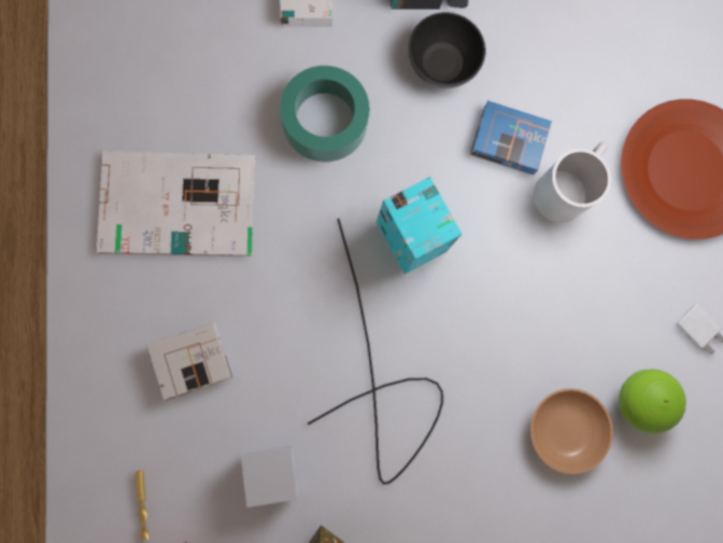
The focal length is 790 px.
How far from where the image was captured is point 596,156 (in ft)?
3.161

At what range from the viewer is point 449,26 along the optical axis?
1.052m

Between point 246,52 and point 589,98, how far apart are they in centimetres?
46.8

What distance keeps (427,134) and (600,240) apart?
0.889 ft

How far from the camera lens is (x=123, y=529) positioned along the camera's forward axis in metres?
0.956

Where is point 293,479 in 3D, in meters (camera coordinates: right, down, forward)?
(-0.079, 0.242, 0.918)

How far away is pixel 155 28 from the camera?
1055 millimetres

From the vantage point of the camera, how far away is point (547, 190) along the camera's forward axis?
3.230 feet

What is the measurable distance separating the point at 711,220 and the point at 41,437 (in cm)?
154.4

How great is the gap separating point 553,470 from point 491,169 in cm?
39.7

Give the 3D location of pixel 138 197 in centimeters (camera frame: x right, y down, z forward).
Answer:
(-28.3, -9.4, 100.9)

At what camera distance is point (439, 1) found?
3.467ft

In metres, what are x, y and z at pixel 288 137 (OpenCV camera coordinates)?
(-0.093, -0.172, 1.013)

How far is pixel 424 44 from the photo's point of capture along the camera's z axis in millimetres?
1060

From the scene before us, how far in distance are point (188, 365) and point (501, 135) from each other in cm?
49.5

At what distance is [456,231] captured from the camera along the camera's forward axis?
91.1 cm

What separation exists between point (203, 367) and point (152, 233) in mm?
185

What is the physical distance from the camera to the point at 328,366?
99.8 centimetres
